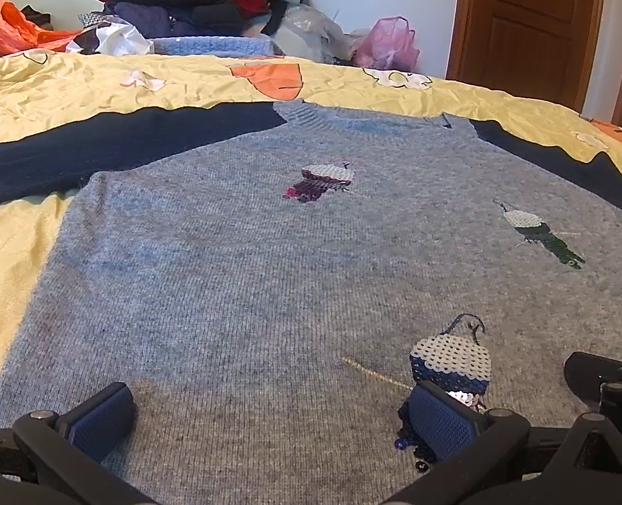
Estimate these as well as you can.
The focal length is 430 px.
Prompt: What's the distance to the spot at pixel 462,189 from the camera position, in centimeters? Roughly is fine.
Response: The spot at pixel 462,189 sits about 30 centimeters away.

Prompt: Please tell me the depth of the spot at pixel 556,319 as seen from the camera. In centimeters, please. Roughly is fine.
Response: 19 centimeters or so.

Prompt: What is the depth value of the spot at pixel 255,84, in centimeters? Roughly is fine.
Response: 47 centimeters.

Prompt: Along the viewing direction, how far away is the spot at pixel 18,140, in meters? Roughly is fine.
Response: Roughly 0.31 meters from the viewpoint.

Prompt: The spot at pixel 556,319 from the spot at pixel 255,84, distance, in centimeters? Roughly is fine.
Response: Around 40 centimeters.

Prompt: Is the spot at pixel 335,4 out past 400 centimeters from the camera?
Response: Nope.

